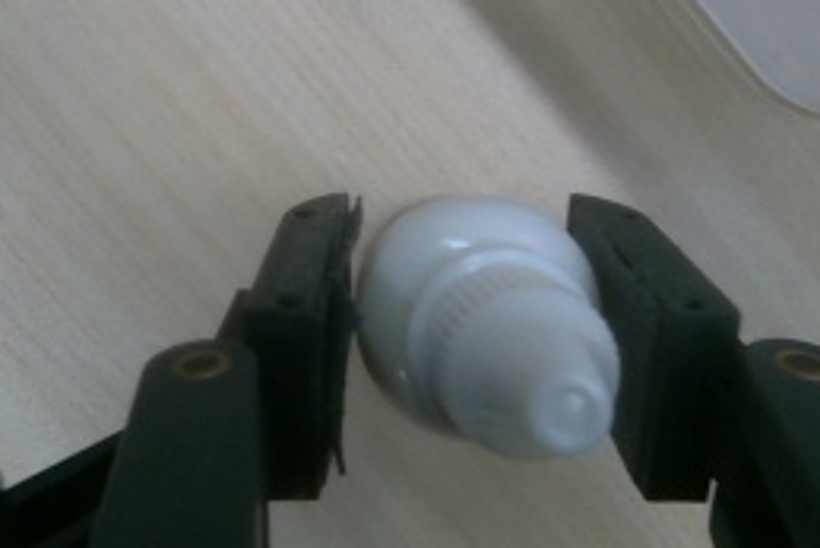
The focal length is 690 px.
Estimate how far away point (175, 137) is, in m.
0.13
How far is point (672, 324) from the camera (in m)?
0.07
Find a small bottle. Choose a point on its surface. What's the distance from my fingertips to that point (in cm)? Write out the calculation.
Where the fingertips would meet: pixel (449, 242), depth ≈ 11.2 cm
Small bottle: pixel (485, 343), depth ≈ 7.3 cm
Ahead = object depth - fingertip depth = 7.3 - 11.2 = -3.9 cm
Right of the fingertips ≈ 0.1 cm
Down from the fingertips ≈ 0.8 cm
Straight-line distance = sqrt(ahead^2 + right^2 + down^2) = sqrt((-3.9)^2 + 0.1^2 + 0.8^2) = 4.0 cm
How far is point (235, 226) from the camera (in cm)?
13.0
